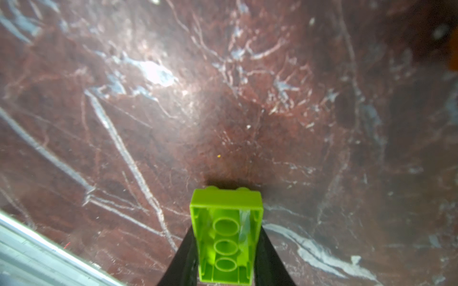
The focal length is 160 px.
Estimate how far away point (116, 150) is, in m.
0.08
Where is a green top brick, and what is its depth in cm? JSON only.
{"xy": [226, 211], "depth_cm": 7.5}
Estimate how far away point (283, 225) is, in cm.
9.4
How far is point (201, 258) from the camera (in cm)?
8.8
